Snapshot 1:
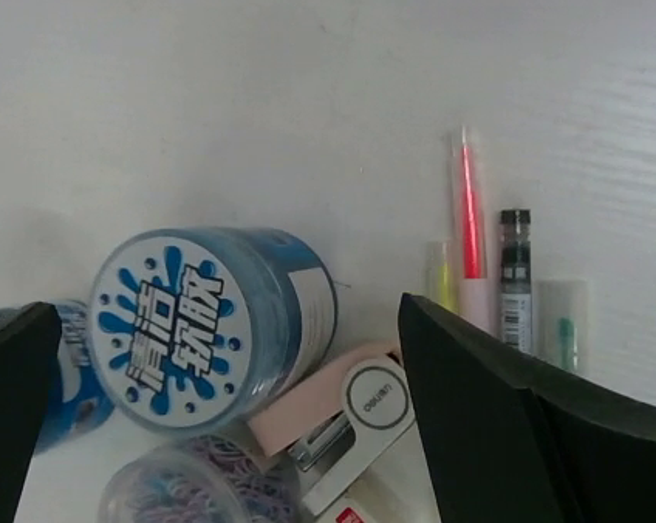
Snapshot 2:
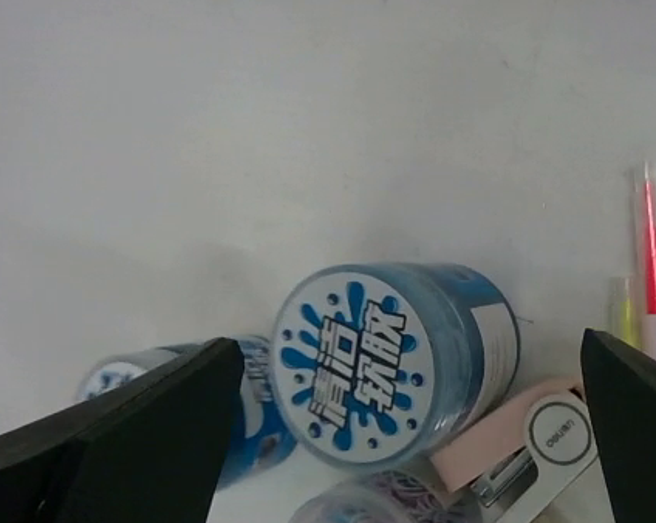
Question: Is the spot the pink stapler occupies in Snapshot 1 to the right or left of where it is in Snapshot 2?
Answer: Left.

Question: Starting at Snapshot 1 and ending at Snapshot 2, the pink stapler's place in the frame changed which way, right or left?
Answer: Right.

